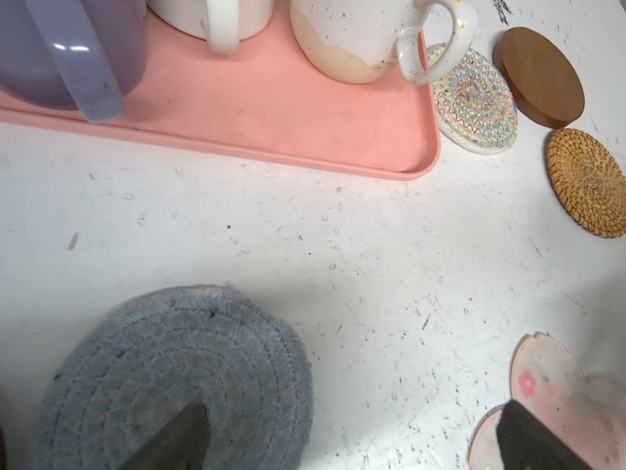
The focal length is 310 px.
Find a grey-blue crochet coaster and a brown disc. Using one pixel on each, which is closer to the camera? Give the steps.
Grey-blue crochet coaster: pixel (190, 344), depth ≈ 14.5 cm
Brown disc: pixel (534, 66), depth ≈ 31.9 cm
Comparison: 14.5 < 31.9
Closer to the camera: grey-blue crochet coaster
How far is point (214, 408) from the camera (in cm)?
14.0
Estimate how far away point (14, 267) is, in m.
0.136
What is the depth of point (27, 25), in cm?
11.6
